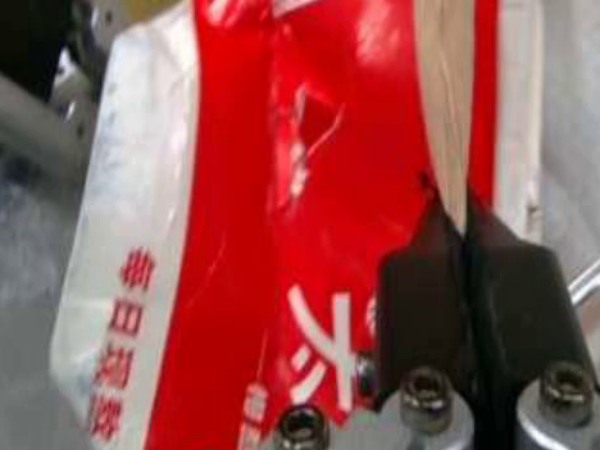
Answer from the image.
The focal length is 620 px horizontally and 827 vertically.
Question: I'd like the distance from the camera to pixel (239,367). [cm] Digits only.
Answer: 14.5

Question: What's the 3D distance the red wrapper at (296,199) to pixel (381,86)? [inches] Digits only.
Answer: 1.1

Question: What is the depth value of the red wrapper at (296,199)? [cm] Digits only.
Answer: 15.0

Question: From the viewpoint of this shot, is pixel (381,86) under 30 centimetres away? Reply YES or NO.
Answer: YES

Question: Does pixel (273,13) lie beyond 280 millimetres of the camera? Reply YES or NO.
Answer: NO

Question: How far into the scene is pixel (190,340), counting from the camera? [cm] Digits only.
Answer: 14.3

